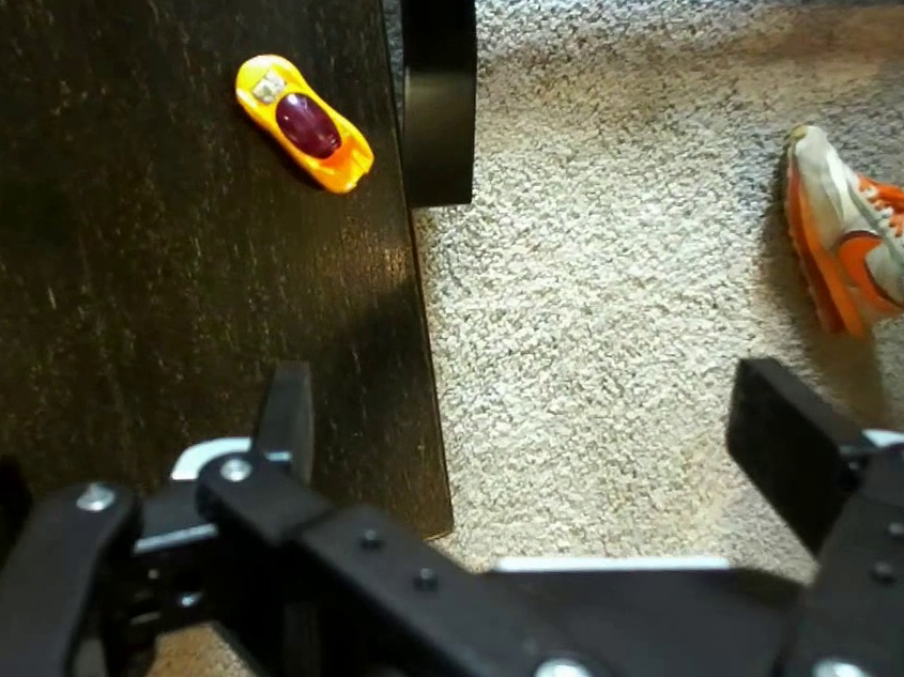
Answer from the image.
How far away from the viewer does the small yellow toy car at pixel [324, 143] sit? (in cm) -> 37 cm.
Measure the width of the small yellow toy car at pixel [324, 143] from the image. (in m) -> It's about 0.03 m across.
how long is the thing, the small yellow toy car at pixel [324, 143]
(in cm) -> 8 cm.
